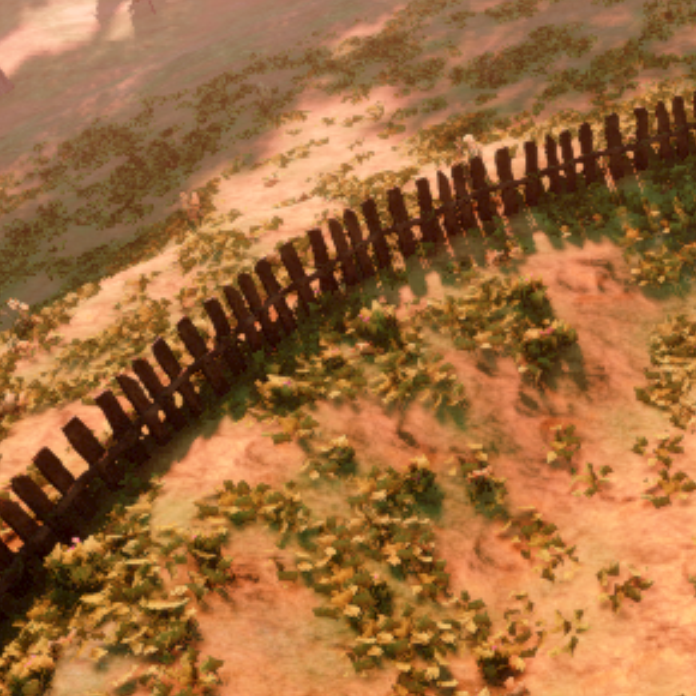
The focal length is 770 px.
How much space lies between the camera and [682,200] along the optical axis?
51.5 feet

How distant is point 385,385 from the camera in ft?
42.2

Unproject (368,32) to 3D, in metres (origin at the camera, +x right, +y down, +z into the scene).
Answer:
(1.28, -12.46, 35.09)

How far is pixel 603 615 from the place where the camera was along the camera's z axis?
9362 mm

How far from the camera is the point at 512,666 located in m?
9.33

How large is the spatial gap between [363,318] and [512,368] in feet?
9.02

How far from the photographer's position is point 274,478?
1116 centimetres

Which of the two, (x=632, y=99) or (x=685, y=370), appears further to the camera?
(x=632, y=99)

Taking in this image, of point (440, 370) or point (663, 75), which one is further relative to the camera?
point (663, 75)

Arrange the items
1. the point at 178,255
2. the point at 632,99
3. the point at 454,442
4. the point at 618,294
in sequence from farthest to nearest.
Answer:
the point at 632,99 > the point at 178,255 > the point at 618,294 > the point at 454,442

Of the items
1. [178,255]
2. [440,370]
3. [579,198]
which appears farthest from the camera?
[178,255]

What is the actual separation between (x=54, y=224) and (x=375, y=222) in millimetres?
16269

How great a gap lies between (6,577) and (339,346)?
6.33 meters

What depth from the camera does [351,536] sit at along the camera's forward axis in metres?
10.6

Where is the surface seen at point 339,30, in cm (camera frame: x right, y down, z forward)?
(13, -1312, 3699)

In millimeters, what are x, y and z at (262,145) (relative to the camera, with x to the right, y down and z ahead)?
(-2431, -6242, 27764)

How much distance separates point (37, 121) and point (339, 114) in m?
20.5

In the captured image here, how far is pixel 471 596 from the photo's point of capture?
10.2 metres

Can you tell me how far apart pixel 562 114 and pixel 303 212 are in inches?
294

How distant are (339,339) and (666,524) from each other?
6.34m

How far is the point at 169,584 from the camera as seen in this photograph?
9.32 m

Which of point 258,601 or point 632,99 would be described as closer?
point 258,601

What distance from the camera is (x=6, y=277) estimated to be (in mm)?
25629
